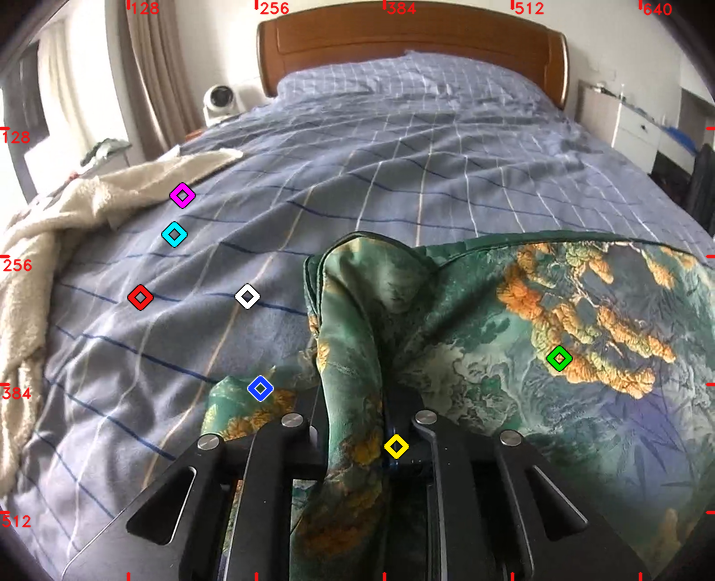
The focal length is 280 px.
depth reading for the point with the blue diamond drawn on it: 0.106 m
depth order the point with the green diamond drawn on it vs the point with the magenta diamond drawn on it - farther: The point with the magenta diamond drawn on it
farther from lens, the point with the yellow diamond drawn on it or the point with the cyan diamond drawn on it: The point with the cyan diamond drawn on it
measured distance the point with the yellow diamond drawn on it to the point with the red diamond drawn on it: 0.196 m
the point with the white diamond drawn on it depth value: 0.156 m
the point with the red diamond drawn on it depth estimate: 0.158 m
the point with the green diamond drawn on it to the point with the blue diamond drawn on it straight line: 0.133 m
